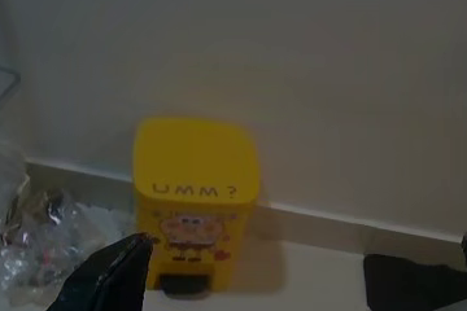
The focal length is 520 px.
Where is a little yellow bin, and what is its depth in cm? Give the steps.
Position in the image: (195, 165)
Edges: (195, 119), (195, 292)
Apparent size = 292 − 119 = 173 px
Physical size ≈ 34.0 cm
Distance from the camera = focal length × physical size ÷ apparent size = 520 × 34.0 ÷ 173 = 102.2 cm
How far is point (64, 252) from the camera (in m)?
0.979
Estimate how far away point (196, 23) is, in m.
0.900
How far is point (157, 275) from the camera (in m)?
1.017
